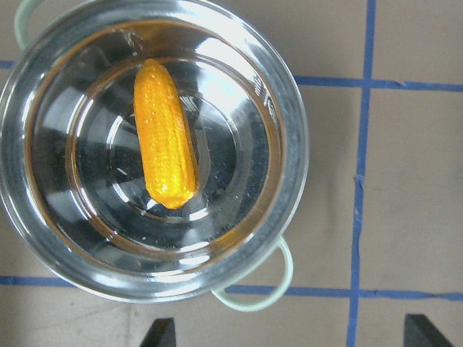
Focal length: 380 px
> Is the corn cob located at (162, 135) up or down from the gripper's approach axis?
Up.
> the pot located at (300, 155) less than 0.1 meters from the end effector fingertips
No
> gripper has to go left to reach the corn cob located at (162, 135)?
Yes
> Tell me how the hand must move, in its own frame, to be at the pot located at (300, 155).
1.9 centimeters right, then 7.1 centimeters up, then 14.0 centimeters forward.
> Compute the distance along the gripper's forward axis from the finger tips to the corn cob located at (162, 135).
Approx. 17.9 centimeters.
